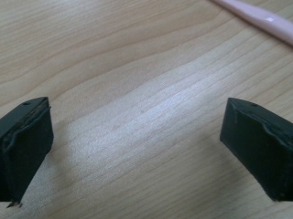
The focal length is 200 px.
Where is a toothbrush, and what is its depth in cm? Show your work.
Location: (278, 25)
Endpoints: (264, 31), (273, 13)
Apparent span = √((273 - 264)² + (31 - 13)²) = 20 px
Physical span ≈ 1.4 cm
Distance from the camera = focal length · physical span / apparent span = 200 · 1.4 / 20 = 14.0 cm
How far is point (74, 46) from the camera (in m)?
0.127
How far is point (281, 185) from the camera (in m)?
0.063
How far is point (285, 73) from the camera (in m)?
0.122
